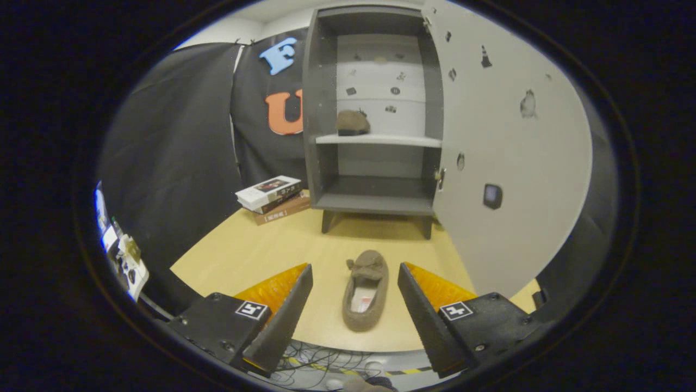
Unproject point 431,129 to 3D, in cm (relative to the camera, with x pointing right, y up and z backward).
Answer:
(26.8, 26.9, -51.4)

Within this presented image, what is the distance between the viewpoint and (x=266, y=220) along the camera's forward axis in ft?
2.101

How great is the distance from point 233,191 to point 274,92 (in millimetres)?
760

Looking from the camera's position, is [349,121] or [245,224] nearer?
[349,121]

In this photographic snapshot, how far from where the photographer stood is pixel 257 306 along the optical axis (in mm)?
65

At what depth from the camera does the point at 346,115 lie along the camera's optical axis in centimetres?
44.1

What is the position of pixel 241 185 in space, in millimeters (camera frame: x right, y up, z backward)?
(-750, 92, -998)

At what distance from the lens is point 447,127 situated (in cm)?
34.2

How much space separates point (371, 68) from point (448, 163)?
0.538 meters

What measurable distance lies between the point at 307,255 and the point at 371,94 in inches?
27.03

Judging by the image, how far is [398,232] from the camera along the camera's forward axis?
60.6 cm

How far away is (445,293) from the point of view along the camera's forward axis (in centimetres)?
8.6

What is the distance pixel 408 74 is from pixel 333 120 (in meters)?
0.381

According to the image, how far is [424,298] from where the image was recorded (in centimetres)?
8.4

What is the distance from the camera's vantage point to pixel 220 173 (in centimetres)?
84.6

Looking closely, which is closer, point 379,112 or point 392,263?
point 392,263

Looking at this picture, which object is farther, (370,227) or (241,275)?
(370,227)
